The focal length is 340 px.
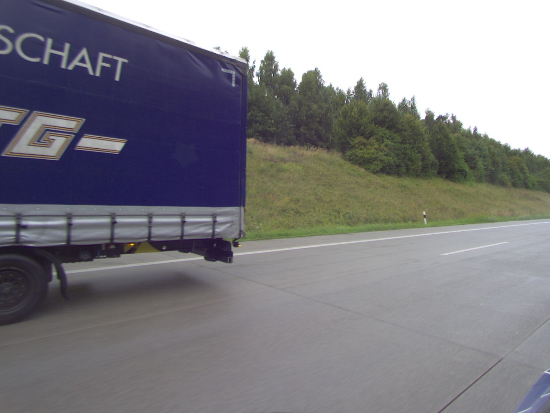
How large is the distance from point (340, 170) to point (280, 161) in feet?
22.9

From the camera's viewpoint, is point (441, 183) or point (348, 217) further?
point (441, 183)

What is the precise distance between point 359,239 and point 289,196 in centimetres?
1055

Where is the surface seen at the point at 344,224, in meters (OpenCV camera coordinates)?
(4.67, 1.15, 22.57)

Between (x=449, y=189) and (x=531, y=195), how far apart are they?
41.4m

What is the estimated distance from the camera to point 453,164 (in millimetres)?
52905

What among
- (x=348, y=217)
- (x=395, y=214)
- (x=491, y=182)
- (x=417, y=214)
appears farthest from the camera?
(x=491, y=182)

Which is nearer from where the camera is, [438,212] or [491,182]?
[438,212]

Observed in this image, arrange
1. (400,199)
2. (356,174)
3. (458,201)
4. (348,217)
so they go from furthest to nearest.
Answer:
1. (458,201)
2. (356,174)
3. (400,199)
4. (348,217)

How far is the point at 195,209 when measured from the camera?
5.64m

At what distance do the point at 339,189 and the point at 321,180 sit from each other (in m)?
1.91

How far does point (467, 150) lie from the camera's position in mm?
57256

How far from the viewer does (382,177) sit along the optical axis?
38.2 metres

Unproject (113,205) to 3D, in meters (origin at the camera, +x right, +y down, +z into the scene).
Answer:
(-2.28, -0.02, 4.89)

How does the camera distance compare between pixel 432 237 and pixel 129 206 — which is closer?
pixel 129 206

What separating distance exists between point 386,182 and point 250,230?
81.7 feet

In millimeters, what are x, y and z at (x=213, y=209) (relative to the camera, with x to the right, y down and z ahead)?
(-1053, 46, 5864)

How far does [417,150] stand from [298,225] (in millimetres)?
31646

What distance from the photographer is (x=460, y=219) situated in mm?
29810

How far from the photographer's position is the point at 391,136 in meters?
41.8

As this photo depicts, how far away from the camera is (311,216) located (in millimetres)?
21404

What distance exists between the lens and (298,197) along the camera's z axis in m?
24.3

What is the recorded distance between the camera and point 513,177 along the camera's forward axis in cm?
7404
